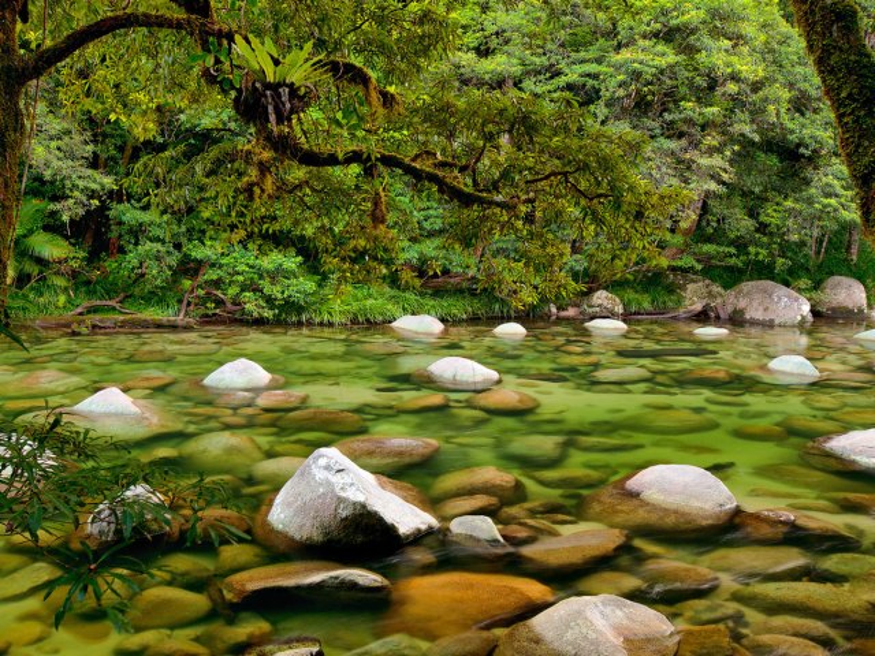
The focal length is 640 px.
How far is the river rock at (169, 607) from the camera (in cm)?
255.1
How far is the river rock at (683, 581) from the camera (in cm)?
286.7
